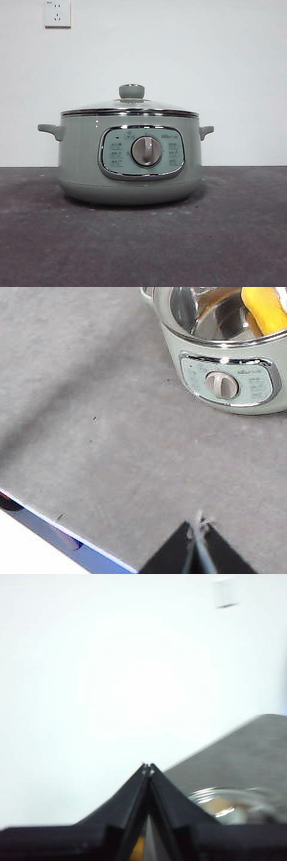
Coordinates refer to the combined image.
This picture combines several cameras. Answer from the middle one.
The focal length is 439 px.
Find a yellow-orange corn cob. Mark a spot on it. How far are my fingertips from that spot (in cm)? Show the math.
Where the fingertips would meet: at (199, 531), depth ≈ 13.4 cm
Yellow-orange corn cob: at (265, 304), depth ≈ 54.3 cm
Ahead = object depth - fingertip depth = 54.3 - 13.4 = 40.9 cm
Right of the fingertips ≈ 8.1 cm
Down from the fingertips ≈ -20.1 cm
Distance = √(ahead² + right² + down²) = √(40.9² + 8.1² + (-20.1)²) = 46.3 cm
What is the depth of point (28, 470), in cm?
60.8
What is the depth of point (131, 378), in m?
0.661
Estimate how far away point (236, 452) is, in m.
0.539
